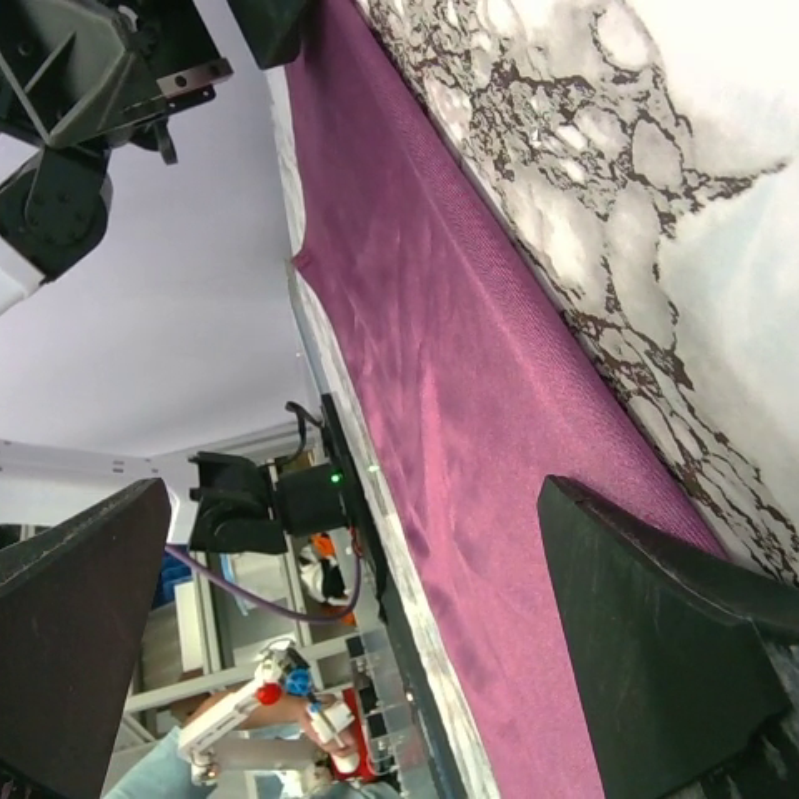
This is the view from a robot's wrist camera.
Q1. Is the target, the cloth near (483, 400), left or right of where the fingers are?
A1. right

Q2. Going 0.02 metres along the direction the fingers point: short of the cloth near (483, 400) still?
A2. yep

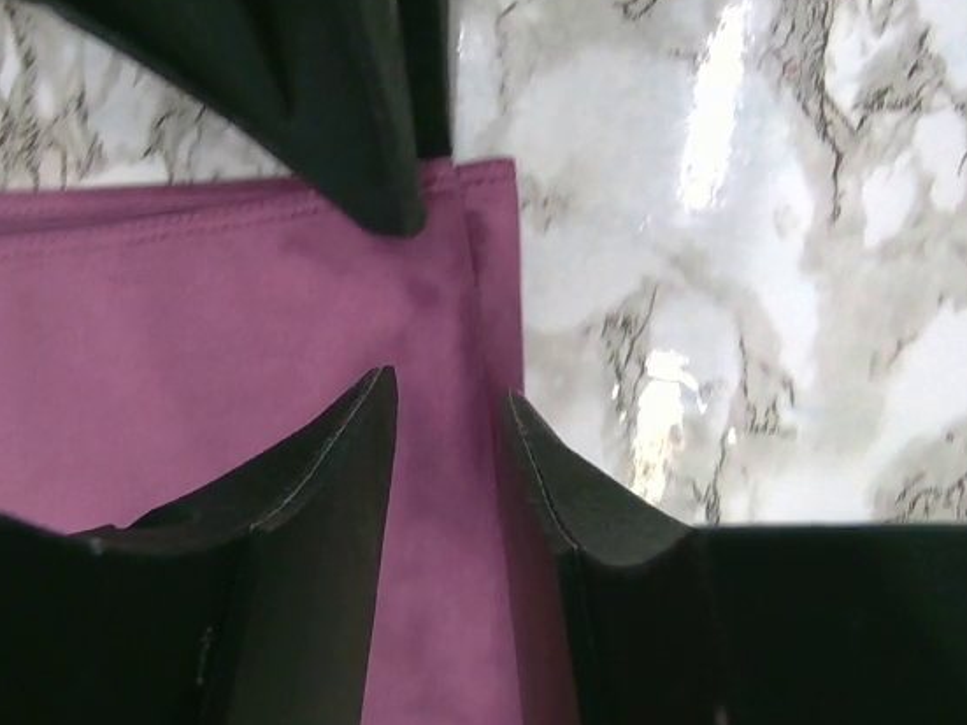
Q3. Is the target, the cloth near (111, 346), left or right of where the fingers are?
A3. left

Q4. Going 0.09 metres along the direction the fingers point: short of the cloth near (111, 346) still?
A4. nope

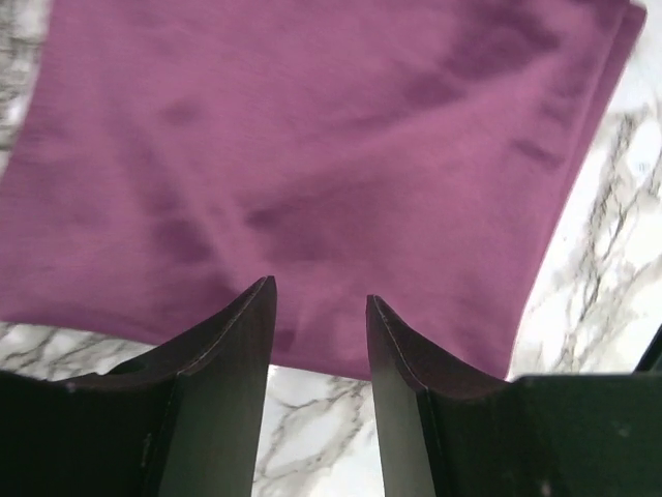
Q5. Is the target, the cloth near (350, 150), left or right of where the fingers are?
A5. right

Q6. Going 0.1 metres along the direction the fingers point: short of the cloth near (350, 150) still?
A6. nope

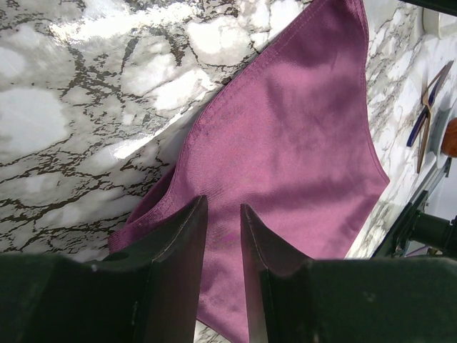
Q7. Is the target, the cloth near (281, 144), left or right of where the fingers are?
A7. right

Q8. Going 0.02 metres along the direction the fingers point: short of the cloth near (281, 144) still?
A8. yep

